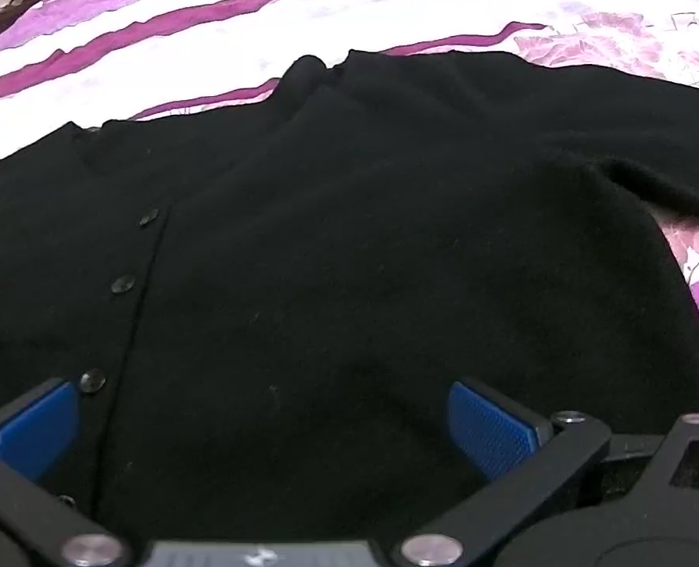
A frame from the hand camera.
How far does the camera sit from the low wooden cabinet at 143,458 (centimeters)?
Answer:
I can't see the low wooden cabinet here.
